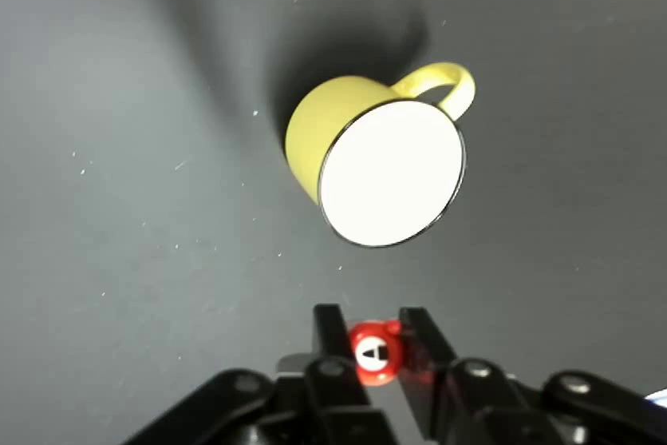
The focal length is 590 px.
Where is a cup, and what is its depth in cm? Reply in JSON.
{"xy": [373, 146], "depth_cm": 33.8}
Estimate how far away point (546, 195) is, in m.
0.509
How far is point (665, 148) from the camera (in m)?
0.521
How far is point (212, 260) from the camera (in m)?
0.445
